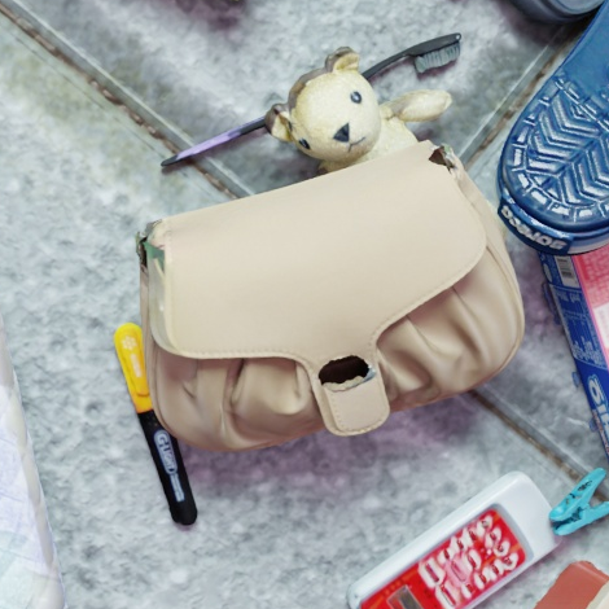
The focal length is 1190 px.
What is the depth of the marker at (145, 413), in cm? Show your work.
Edge pixels: (122, 324), (189, 525)
True size across the line of sight: about 12.1 cm
Apparent size = sqrt((189 - 122)^2 + (525 - 324)^2) = 212 px
Distance from the camera = focal length * true size / apparent size = 1190 * 12.1 / 212 = 67.9 cm
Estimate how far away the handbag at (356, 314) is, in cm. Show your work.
Edge pixels: (146, 372), (513, 265)
True size across the line of sight: about 20.1 cm
Apparent size = sqrt((513 - 146)^2 + (372 - 265)^2) = 382 px
Distance from the camera = focal length * true size / apparent size = 1190 * 20.1 / 382 = 62.6 cm
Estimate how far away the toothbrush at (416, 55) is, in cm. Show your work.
Edge pixels: (162, 161), (460, 49)
True size across the line of sight: about 18.1 cm
Apparent size = sqrt((460 - 162)^2 + (161 - 49)^2) = 318 px
Distance from the camera = focal length * true size / apparent size = 1190 * 18.1 / 318 = 67.7 cm
